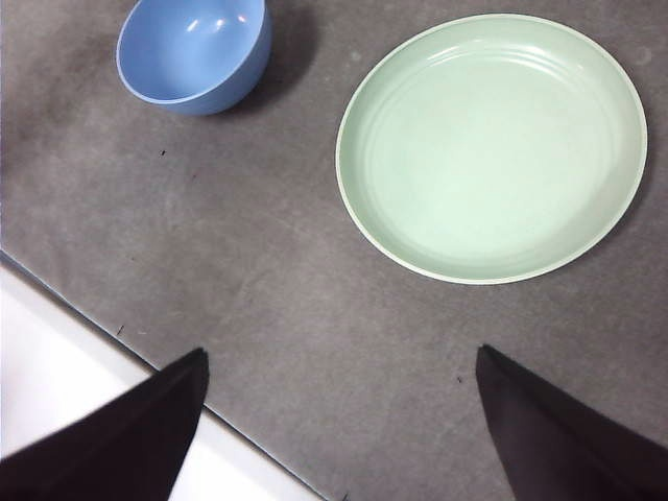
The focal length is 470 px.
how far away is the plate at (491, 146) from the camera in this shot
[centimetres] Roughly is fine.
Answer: 34 centimetres
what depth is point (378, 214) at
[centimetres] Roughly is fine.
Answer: 34 centimetres
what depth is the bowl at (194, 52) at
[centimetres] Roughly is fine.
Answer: 44 centimetres
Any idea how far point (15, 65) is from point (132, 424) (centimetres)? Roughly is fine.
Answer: 58 centimetres
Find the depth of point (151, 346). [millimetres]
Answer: 368 millimetres
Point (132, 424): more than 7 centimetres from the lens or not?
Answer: yes
